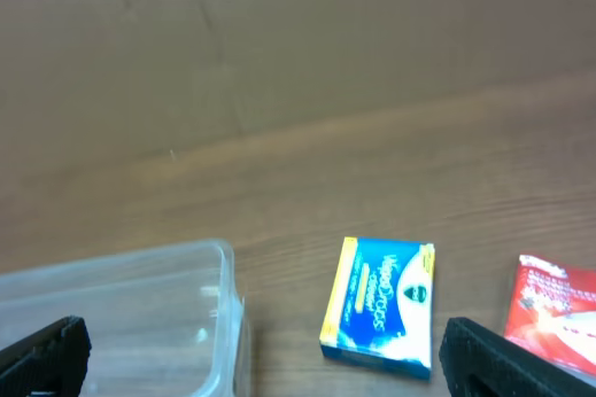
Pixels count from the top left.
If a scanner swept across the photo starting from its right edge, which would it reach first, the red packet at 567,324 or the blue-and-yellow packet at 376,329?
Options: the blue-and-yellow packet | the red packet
the red packet
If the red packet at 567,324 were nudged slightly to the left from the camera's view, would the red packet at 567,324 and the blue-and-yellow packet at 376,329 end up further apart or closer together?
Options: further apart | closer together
closer together
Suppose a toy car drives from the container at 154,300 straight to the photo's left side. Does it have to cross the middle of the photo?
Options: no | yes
no
